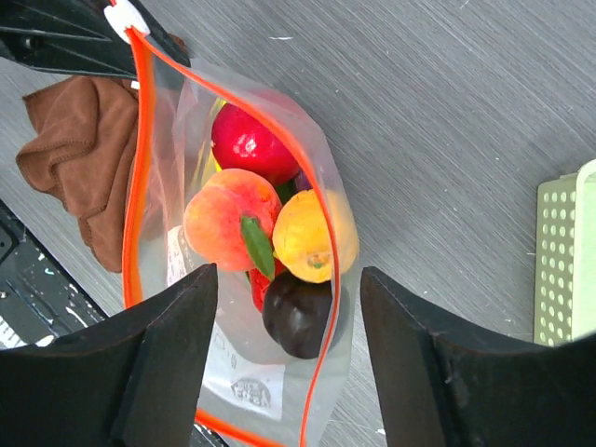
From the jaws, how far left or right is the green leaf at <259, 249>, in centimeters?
Left: 1.9 centimeters

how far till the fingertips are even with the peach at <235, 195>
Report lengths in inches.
About 3.2 inches

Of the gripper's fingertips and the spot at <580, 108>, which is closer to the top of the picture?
The spot at <580, 108>

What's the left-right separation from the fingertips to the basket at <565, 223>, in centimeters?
Right: 23.1 centimeters

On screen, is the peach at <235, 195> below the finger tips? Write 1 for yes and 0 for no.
0

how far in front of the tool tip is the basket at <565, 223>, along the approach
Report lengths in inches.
About 4.6 inches

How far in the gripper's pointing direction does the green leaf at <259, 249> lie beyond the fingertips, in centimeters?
About 5.3 centimeters

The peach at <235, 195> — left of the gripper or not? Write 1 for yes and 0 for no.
1

